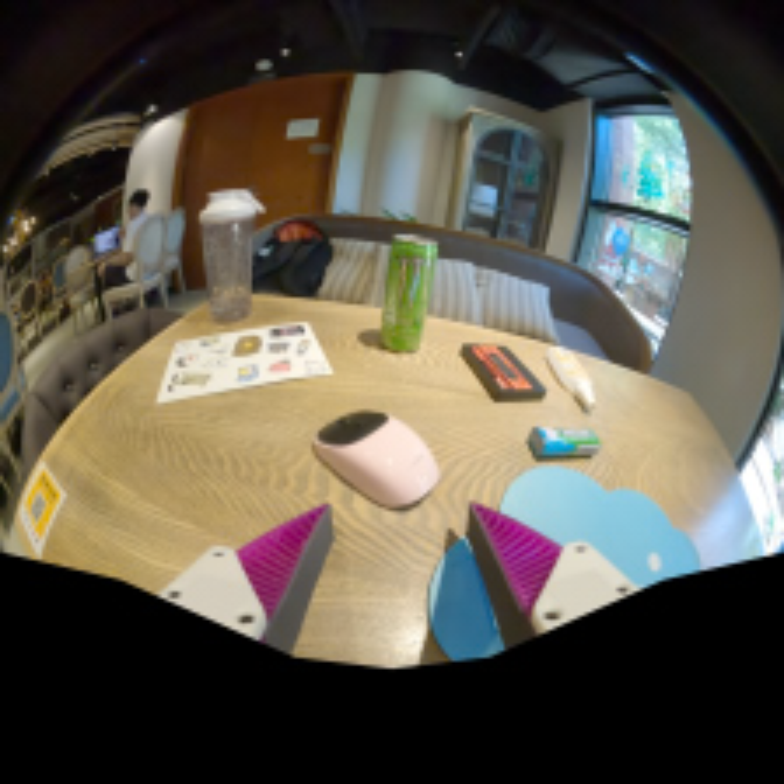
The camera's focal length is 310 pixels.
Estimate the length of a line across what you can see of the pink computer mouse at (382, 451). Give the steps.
Actual size ≈ 6.3 cm
Edge pixels: (354, 487), (404, 424)
Apparent size = √((404 − 354)² + (487 − 424)²) = 80 px
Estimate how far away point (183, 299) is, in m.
2.496
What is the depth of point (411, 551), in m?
0.188
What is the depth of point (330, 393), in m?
0.321
